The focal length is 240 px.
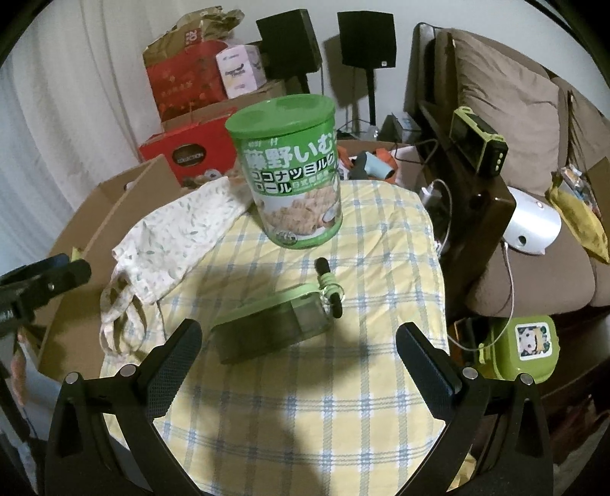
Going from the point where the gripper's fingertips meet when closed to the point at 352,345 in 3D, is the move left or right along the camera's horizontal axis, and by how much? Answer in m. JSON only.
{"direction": "right", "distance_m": 0.045}

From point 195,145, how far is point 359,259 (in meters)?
0.56

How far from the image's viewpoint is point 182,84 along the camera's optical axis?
1.619 feet

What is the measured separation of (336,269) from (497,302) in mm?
434

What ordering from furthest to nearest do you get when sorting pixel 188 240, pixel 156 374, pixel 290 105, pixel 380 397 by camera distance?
pixel 188 240
pixel 290 105
pixel 380 397
pixel 156 374

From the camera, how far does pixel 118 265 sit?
0.21m

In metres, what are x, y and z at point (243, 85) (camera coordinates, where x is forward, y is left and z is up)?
(0.541, 0.163, 0.487)

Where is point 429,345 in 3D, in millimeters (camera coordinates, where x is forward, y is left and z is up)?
(78, -52, -37)

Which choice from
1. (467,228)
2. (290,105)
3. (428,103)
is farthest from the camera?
(428,103)

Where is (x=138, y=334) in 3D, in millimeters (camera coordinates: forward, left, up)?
(209, 182, -92)

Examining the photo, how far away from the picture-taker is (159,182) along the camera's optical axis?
315 millimetres

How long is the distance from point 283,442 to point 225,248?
228 mm

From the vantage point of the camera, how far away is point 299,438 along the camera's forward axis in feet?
0.47

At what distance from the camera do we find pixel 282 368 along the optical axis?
184mm

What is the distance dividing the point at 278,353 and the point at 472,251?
1.358ft

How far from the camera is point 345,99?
83.8 cm

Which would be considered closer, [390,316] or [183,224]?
[390,316]

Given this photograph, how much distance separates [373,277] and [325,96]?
183 millimetres

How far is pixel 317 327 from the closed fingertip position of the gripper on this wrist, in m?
0.06

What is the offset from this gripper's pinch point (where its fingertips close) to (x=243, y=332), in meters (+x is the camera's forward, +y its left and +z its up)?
(0.059, 0.049, -0.031)

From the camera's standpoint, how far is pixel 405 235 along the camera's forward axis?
0.24m

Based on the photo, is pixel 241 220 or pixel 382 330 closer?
pixel 382 330

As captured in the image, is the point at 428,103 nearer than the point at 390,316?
No

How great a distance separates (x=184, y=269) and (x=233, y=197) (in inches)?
5.29

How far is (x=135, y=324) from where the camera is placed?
0.21 metres

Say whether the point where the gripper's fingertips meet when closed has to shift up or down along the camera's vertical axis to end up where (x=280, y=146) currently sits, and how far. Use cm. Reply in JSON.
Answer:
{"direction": "up", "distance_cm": 11.9}

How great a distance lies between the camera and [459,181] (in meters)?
0.38
